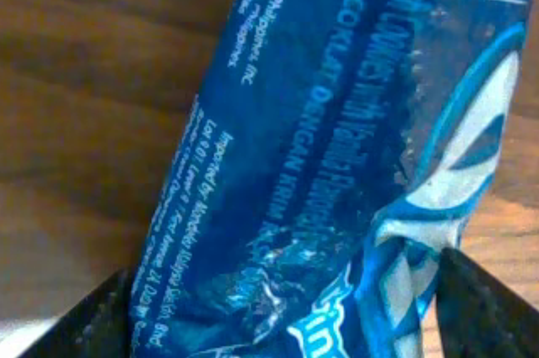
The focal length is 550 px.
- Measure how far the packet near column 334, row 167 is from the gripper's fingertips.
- 1.6 inches
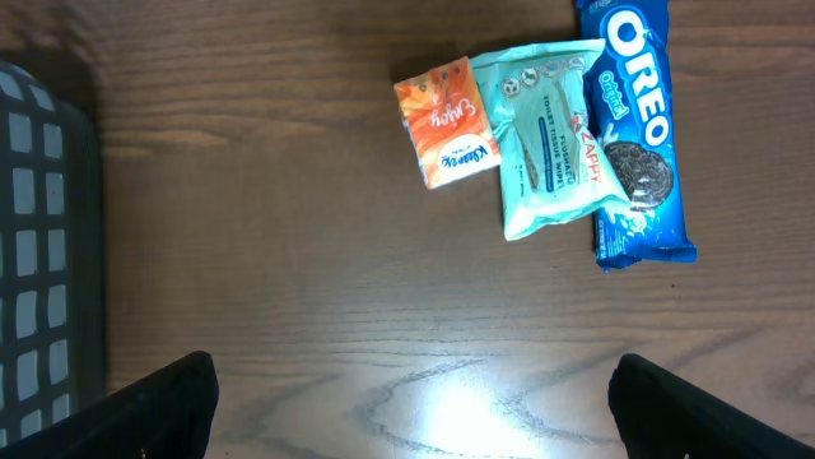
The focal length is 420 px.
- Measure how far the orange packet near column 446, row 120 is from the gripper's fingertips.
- 8.1 inches
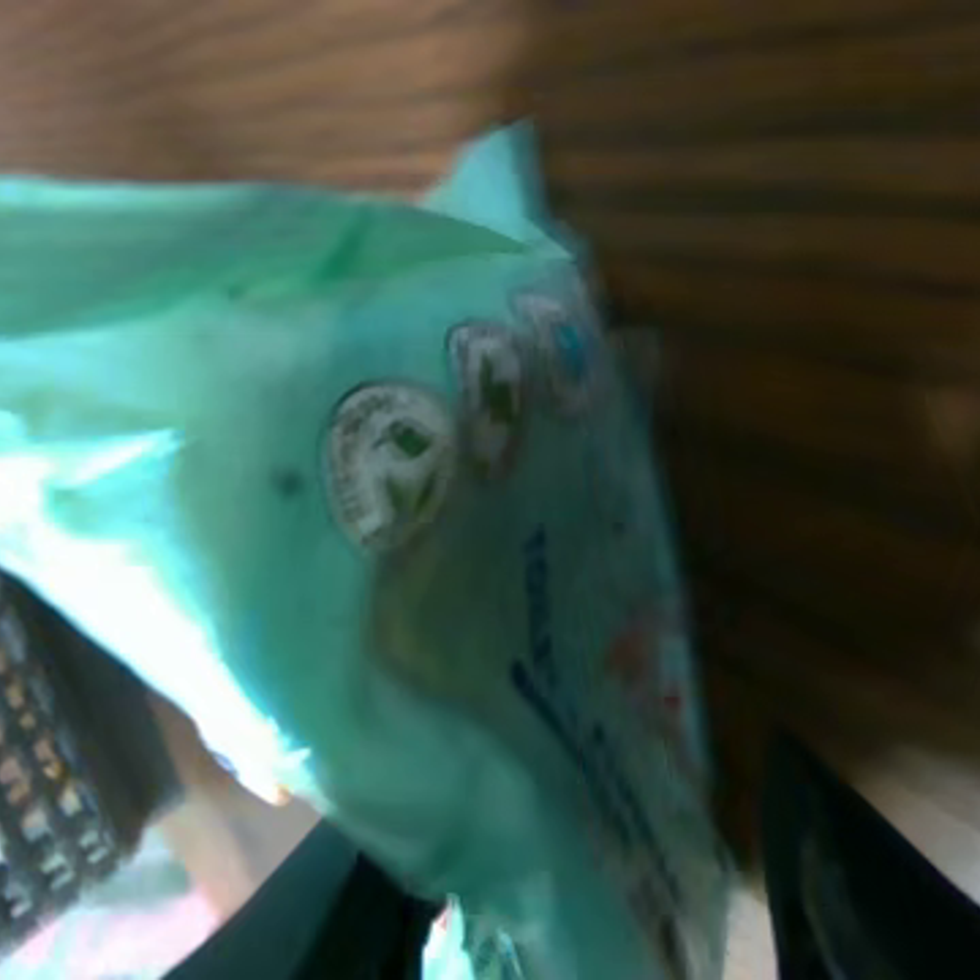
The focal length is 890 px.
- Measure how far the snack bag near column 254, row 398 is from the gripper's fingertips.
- 2.3 inches
